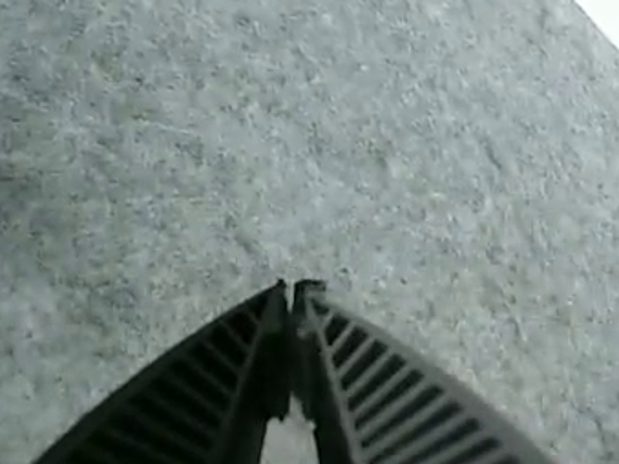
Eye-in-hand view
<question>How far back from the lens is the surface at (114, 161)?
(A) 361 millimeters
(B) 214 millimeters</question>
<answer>(B) 214 millimeters</answer>
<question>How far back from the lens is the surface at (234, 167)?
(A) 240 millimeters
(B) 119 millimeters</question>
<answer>(A) 240 millimeters</answer>
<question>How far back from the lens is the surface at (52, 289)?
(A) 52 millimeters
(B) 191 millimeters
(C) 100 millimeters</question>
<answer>(B) 191 millimeters</answer>
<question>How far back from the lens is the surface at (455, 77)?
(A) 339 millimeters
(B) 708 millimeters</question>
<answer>(A) 339 millimeters</answer>
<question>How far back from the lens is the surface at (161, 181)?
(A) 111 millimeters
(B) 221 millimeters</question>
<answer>(B) 221 millimeters</answer>
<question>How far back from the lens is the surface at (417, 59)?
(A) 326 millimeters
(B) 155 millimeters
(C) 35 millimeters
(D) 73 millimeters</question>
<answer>(A) 326 millimeters</answer>
